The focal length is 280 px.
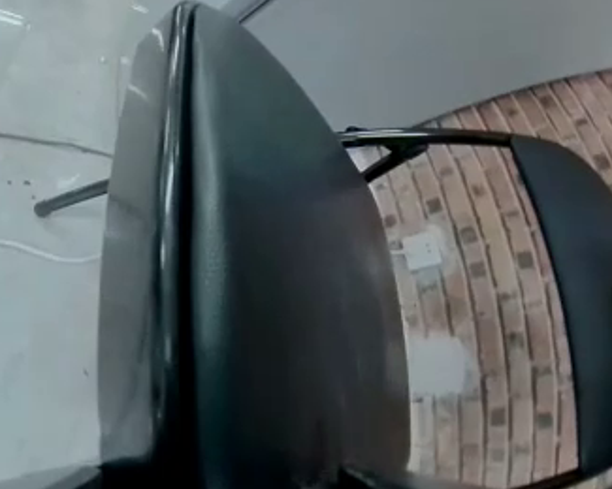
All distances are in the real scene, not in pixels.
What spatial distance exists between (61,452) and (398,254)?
848 millimetres

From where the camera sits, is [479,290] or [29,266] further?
[479,290]

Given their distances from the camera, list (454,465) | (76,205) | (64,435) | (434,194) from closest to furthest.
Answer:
(64,435) < (76,205) < (454,465) < (434,194)

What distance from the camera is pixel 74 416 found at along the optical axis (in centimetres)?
26.2

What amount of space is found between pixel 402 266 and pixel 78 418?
0.794m

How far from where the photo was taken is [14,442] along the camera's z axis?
174 mm

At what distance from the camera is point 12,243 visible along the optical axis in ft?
0.913

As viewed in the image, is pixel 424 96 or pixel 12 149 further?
pixel 424 96

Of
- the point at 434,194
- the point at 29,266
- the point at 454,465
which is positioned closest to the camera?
the point at 29,266

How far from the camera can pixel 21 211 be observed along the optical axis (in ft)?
1.003

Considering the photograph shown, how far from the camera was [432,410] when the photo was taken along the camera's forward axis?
2.099 ft

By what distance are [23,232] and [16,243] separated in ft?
0.076

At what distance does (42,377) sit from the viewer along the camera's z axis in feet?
0.814

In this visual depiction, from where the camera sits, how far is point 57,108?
0.420m

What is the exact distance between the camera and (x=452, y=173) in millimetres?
781

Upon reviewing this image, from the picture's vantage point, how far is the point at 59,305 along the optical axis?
31.1cm

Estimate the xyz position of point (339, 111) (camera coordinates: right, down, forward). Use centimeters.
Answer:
(8.8, -31.4, 70.0)

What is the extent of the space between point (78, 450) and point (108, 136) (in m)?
0.599

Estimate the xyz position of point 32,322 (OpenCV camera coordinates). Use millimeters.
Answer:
(-376, 88, 267)

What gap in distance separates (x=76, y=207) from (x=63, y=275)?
0.425ft

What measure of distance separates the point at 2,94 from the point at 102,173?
252 mm

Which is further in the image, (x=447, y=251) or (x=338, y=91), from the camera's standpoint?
(x=447, y=251)

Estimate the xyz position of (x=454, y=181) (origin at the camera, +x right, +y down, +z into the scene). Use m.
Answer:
(0.390, -0.174, 0.774)
